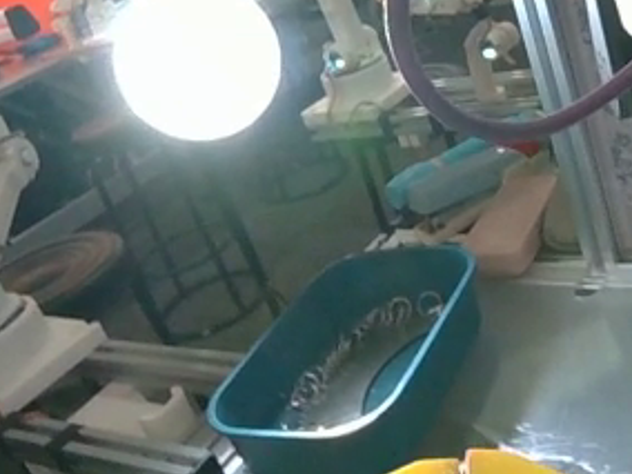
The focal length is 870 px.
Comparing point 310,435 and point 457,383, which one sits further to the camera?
point 457,383

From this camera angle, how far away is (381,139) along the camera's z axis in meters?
1.343

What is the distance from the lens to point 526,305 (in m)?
0.763

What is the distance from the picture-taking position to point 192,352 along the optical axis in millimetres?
888

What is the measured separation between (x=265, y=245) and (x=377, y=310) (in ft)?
7.846

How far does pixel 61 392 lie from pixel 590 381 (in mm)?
573

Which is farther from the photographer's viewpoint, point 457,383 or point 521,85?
point 521,85

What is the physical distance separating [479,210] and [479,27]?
375mm

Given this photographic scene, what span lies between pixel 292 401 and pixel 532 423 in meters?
0.211

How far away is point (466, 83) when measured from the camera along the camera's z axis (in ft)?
4.135

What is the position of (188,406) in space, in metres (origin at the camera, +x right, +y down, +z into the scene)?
(-0.111, 0.150, 0.817)

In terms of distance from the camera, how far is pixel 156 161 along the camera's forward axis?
10.914 feet

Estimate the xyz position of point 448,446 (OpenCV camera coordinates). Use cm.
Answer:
(9.8, 15.2, 63.9)

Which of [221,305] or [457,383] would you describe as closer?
[457,383]

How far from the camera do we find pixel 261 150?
3.652 m

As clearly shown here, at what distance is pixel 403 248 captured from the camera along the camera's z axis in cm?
80.0

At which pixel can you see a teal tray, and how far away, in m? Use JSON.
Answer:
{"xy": [372, 361], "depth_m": 0.765}

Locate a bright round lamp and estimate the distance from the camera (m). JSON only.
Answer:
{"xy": [194, 56], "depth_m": 0.728}

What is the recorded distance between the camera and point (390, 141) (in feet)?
4.394
